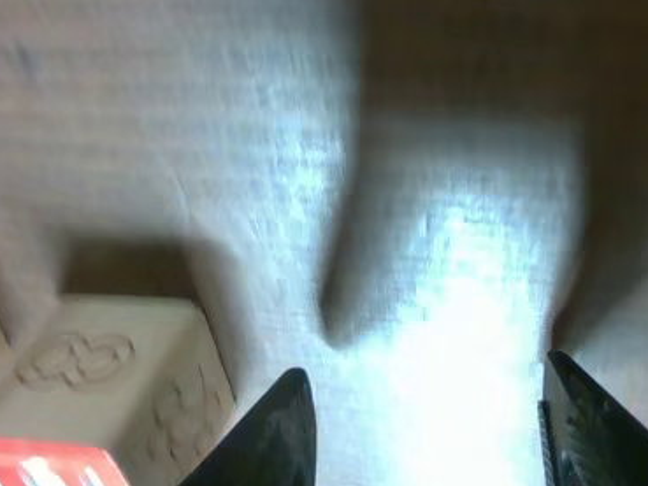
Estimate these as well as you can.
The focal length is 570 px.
1. For alignment with the askew cube at [97, 427], what lateral step should the arm take?
0.041 m left
